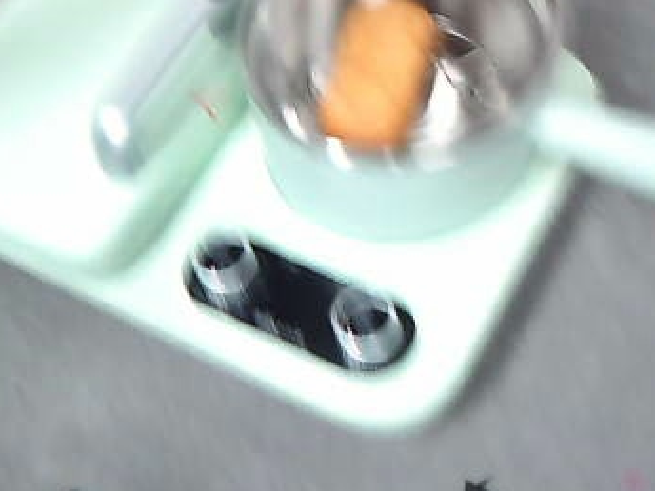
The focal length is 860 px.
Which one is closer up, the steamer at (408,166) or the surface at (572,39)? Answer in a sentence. It's the steamer at (408,166).
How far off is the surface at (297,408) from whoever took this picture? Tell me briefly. Approximately 19 inches.
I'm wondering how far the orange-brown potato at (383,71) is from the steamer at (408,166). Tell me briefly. Somewhere around 2 inches.
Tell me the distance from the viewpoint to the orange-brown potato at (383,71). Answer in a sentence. The depth is 17 inches.
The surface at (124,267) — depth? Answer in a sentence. The depth is 19 inches.
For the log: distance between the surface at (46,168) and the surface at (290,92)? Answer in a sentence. I get 6 inches.
